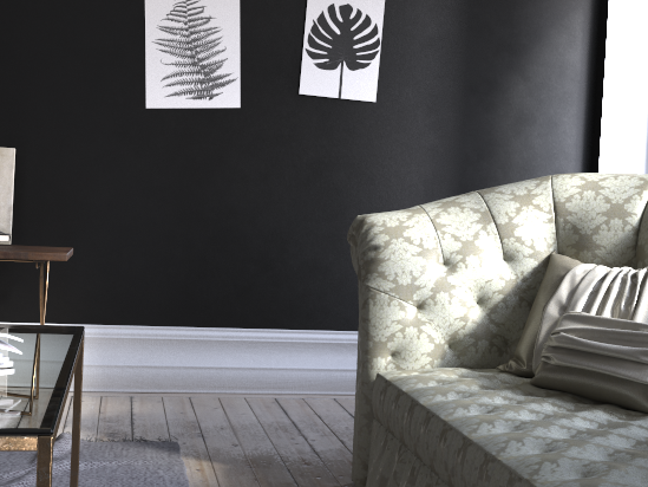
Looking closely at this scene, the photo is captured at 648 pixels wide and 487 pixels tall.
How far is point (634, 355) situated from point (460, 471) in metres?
0.63

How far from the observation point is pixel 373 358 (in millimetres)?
3522

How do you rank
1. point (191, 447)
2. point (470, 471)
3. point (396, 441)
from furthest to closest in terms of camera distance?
point (191, 447) → point (396, 441) → point (470, 471)

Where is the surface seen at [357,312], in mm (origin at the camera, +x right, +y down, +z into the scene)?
(173, 360, 5442)

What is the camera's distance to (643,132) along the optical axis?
221 inches

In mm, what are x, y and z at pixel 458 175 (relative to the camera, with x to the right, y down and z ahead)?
(712, -359, 5517)

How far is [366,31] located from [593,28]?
1.26 metres

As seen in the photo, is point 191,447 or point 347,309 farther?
point 347,309

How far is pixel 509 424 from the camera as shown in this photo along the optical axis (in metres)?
2.57

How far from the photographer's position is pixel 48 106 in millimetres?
5114

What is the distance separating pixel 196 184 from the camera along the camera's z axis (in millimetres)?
5263

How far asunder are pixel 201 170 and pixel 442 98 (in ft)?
4.31

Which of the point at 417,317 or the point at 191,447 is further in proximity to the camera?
the point at 191,447

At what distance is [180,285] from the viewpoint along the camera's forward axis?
5267 mm

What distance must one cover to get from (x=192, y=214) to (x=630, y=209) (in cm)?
244

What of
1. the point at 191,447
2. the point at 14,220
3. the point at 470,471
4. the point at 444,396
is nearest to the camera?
the point at 470,471

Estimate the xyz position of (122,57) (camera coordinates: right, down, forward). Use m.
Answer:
(-0.99, -0.91, 5.17)

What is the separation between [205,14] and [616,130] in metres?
2.25

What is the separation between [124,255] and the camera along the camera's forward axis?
17.1 feet

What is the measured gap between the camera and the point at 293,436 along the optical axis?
4.36 meters

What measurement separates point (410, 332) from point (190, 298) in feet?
6.56

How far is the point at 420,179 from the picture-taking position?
5.48 m

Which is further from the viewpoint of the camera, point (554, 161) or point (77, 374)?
point (554, 161)
